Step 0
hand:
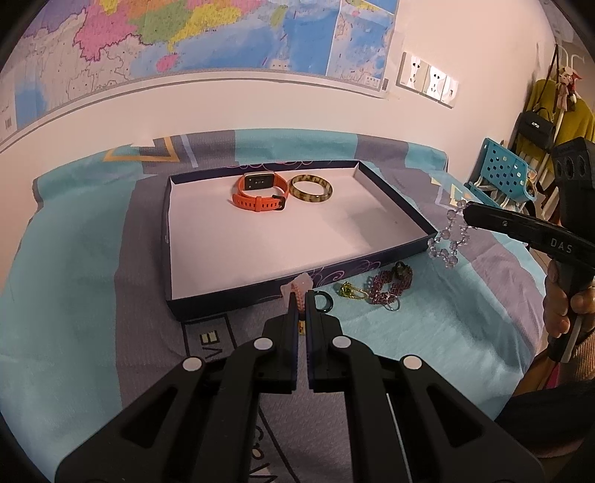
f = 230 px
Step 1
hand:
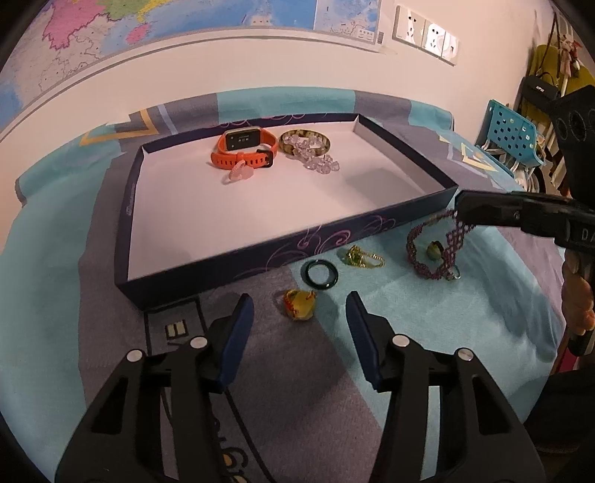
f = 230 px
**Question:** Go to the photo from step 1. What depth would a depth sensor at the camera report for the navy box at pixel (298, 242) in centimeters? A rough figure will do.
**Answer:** 14

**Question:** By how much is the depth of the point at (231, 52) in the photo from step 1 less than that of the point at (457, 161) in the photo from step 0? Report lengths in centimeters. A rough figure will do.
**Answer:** 41

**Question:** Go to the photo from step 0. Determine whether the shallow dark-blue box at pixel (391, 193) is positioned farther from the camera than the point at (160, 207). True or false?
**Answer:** true

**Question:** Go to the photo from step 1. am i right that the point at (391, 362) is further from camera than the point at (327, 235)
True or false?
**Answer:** false

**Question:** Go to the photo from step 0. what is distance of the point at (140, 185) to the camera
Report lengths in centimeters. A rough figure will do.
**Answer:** 27

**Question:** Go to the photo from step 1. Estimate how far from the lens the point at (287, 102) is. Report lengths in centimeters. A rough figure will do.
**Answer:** 33

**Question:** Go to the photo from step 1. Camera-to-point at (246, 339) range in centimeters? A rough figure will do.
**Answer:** 10

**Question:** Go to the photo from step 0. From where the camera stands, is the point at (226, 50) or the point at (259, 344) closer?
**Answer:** point at (259, 344)

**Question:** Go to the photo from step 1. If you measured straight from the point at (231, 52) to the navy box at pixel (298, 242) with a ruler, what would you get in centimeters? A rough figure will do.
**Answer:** 32

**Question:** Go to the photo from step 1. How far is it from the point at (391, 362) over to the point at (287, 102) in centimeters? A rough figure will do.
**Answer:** 38

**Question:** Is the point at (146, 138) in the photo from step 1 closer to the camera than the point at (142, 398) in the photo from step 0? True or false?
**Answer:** false

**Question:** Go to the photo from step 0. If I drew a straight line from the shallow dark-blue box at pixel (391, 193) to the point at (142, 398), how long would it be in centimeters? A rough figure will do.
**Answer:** 35

